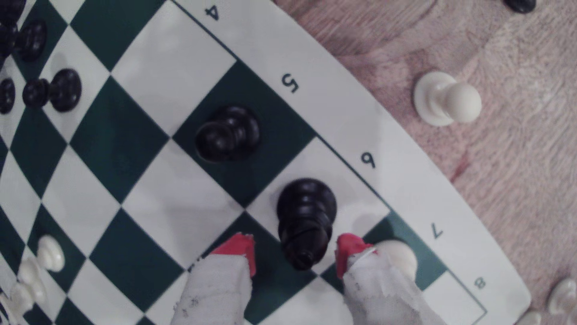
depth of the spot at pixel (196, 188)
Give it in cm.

13.0 centimeters from the camera.

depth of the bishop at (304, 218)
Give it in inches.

Close to 4.2 inches.

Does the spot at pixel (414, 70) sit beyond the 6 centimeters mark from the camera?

yes

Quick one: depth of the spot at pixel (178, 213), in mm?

Close to 133 millimeters.

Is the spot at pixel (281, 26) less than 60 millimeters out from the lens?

no

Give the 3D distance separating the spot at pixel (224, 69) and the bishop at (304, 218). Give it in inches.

Somewhere around 2.3 inches.

